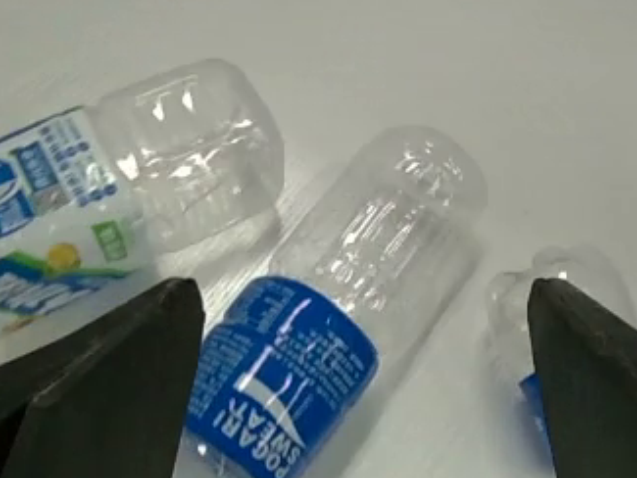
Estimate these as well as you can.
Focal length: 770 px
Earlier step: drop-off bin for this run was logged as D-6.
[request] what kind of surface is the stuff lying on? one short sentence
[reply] It's all lying on a plain, pale whitish surface.
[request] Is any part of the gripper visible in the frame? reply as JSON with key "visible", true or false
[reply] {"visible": true}
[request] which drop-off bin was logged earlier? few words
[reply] Bin D-6
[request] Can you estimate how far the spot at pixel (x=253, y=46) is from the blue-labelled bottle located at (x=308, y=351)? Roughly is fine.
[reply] 198 millimeters
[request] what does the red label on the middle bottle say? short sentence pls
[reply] The middle bottle's label is blue, not red, and it reads Pocari Sweat.
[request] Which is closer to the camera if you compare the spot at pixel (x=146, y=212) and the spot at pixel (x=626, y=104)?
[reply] The spot at pixel (x=146, y=212)
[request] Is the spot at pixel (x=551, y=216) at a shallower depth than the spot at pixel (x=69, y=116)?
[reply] Nope
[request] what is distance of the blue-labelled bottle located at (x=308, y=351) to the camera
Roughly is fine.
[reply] 282 millimeters
